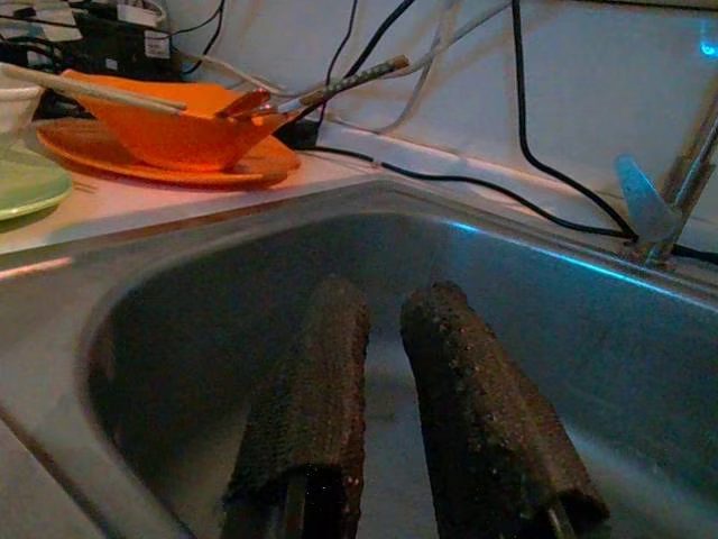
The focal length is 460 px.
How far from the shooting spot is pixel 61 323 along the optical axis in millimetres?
177

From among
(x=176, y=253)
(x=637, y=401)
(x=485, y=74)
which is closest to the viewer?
(x=176, y=253)

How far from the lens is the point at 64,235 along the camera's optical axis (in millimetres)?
247

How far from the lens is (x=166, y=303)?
9.59 inches

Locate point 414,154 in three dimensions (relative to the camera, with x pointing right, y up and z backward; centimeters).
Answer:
(6.5, 12.6, -51.5)

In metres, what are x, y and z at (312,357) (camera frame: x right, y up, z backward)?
(-0.007, -0.014, -0.070)

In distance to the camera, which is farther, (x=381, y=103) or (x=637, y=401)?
(x=381, y=103)

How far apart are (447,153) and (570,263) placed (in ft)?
0.63

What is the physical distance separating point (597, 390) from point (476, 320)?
359 mm

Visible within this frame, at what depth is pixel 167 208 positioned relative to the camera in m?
0.31

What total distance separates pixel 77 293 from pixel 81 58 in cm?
56.6

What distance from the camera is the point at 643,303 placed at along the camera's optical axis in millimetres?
349

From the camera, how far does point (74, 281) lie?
20.7 cm

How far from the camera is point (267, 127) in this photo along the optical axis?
372 millimetres

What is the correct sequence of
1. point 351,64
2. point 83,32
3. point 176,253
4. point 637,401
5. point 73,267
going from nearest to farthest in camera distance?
point 73,267 < point 176,253 < point 637,401 < point 351,64 < point 83,32

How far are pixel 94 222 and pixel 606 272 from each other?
371 mm

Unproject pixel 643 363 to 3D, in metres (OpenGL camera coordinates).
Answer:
(0.227, -0.078, -0.355)

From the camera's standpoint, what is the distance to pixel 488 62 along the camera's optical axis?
1.443 feet

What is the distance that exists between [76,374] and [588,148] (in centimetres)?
43.4

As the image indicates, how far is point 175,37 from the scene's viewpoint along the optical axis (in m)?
0.68

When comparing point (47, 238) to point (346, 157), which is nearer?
point (47, 238)

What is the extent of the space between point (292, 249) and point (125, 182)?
5.50 inches
